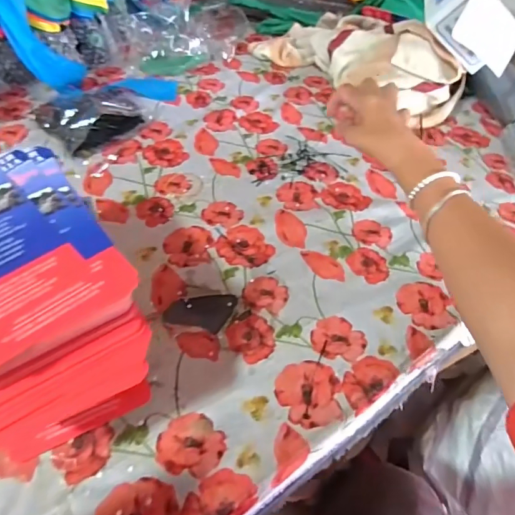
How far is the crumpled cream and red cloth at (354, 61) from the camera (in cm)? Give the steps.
Edge pixels: (267, 38), (446, 120)
Actual span ≈ 30.2 cm
Span in pixels = √((446 - 267)² + (120 - 38)²) = 197 px
Focal length ≈ 410 px
Distance = focal length · actual span / span in pixels = 410 · 30.2 / 197 = 62.9 cm
